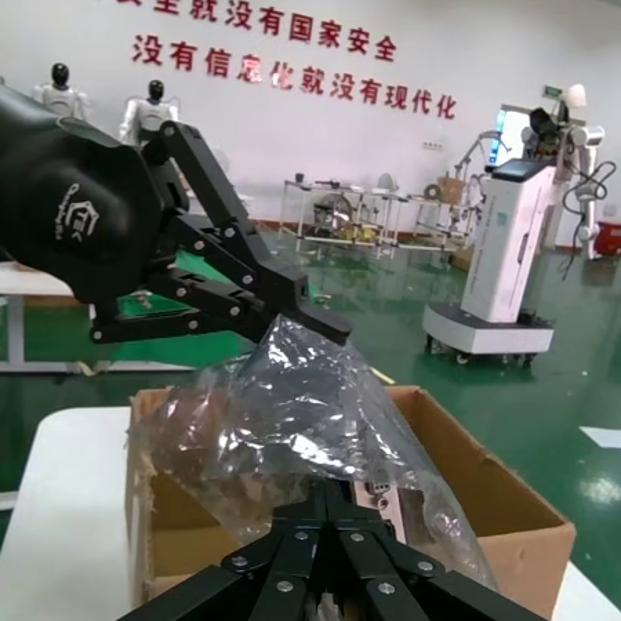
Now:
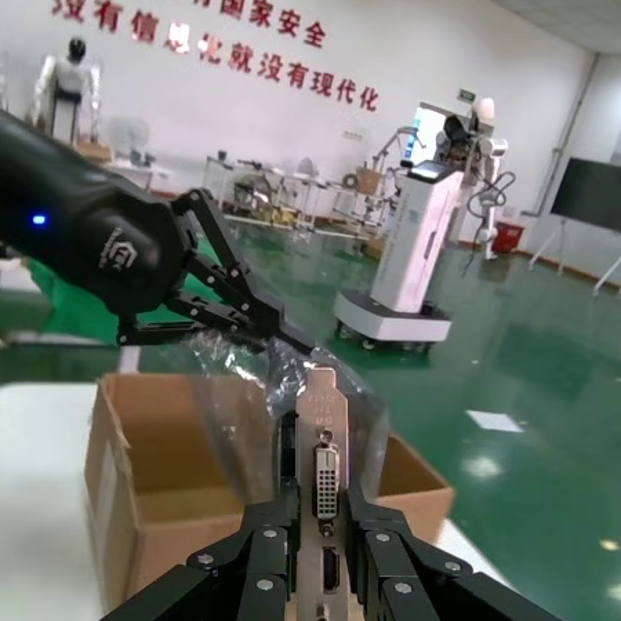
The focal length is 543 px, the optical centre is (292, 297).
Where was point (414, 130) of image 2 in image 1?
[498, 133]
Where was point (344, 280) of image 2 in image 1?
[432, 294]
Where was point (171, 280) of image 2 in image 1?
[149, 251]
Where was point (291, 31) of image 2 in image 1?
[361, 48]
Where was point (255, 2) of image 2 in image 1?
[323, 24]
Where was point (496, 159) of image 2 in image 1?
[591, 149]
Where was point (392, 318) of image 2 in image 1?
[486, 329]
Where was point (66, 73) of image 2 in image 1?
[147, 113]
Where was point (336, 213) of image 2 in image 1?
[419, 226]
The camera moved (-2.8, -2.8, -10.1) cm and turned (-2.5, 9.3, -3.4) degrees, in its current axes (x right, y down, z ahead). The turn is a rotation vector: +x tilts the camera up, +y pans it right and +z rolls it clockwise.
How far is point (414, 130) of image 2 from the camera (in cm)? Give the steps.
Match in image 1: (498, 133)
Lens distortion: small
Without the rotation = (498, 133) rotated by (2.5, -9.3, 3.4) degrees = (414, 125)
Disparity in y = 125 - 130 = -5 px, too small to triangulate
Depth by eye ~ 668.5 cm
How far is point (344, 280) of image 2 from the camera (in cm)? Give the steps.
Match in image 1: (432, 294)
Lens distortion: small
Without the rotation = (432, 294) rotated by (2.5, -9.3, 3.4) degrees = (342, 276)
Disparity in y = 276 - 280 = -4 px, too small to triangulate
Depth by eye ~ 507.0 cm
